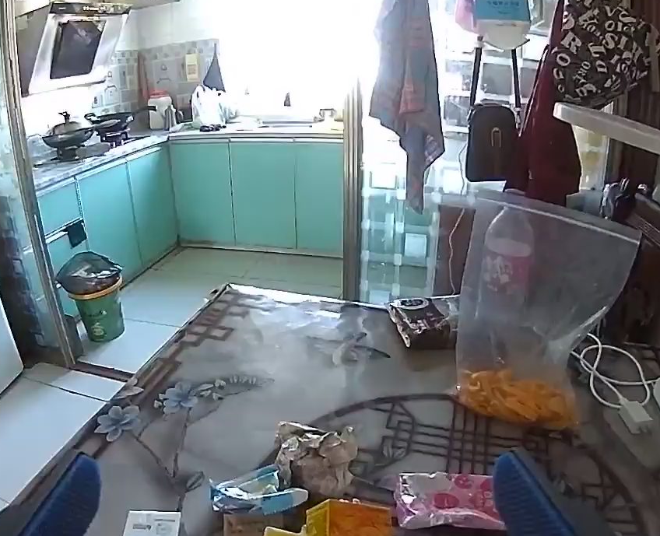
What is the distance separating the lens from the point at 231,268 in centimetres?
278.4

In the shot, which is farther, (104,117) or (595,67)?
(104,117)

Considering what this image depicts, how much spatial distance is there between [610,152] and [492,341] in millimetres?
792

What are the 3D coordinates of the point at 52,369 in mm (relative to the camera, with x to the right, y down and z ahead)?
(-1222, 425, 1824)

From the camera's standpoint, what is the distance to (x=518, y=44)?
891mm

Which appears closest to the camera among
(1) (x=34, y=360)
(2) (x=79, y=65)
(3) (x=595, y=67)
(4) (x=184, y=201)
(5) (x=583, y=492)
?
(5) (x=583, y=492)

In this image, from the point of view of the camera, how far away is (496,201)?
530 mm

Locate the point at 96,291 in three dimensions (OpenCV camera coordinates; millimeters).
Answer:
(-1035, 87, 1947)

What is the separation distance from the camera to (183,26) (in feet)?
9.87

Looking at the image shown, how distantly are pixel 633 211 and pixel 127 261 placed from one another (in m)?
2.47

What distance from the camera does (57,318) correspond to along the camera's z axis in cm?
177.8

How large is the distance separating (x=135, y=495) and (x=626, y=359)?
0.72m

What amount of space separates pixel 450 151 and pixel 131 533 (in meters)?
1.07

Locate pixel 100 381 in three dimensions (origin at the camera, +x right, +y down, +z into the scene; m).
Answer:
(-0.945, 0.455, 1.769)

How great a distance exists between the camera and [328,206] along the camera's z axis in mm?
2771

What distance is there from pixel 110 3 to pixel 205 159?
130.7cm

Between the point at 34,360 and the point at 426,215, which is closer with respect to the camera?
the point at 426,215

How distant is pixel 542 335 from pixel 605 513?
221mm

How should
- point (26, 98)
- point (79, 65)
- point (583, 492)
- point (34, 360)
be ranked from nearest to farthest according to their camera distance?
point (583, 492) < point (34, 360) < point (26, 98) < point (79, 65)

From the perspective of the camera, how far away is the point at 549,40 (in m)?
0.90

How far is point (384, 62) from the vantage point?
1.05 meters

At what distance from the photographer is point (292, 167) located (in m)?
2.73
